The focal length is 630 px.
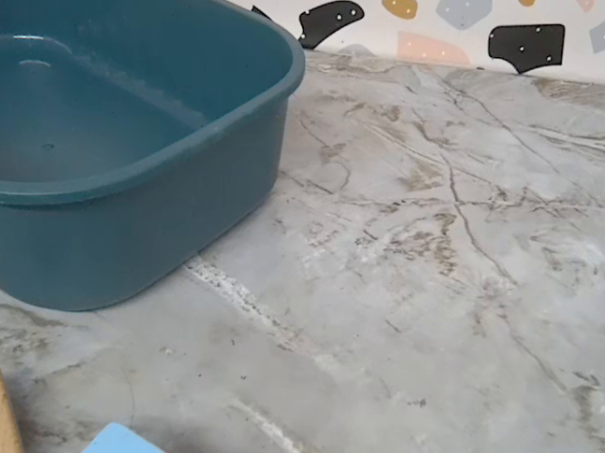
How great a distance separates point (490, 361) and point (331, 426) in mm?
72

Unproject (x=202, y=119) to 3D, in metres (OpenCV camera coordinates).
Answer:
(-0.054, -0.055, 0.353)

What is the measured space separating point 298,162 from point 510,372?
156mm

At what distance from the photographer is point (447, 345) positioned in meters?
0.254

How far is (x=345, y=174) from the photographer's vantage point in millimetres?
339

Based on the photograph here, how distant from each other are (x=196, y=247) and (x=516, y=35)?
0.321 metres

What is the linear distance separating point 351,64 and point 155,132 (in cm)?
15.3

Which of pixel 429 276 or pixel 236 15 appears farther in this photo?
pixel 236 15

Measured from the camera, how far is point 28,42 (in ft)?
1.325

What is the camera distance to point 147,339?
24.7 centimetres

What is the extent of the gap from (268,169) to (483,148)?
149 millimetres

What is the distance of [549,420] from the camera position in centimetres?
22.9

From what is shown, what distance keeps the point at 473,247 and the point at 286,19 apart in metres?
0.256

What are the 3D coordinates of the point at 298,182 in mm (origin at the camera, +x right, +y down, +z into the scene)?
(-1, -21, 330)

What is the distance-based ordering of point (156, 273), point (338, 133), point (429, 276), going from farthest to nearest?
point (338, 133), point (429, 276), point (156, 273)

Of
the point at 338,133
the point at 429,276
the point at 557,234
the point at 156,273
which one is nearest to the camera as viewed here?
the point at 156,273

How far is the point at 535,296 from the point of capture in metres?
0.279

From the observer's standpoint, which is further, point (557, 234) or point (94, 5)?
point (94, 5)

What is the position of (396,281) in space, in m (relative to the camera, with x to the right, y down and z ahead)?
(0.042, 0.023, 0.279)

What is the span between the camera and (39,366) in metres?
0.235

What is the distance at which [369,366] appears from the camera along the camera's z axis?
0.243 metres

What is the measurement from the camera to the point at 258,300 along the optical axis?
10.49 inches

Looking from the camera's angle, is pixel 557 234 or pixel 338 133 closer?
pixel 557 234
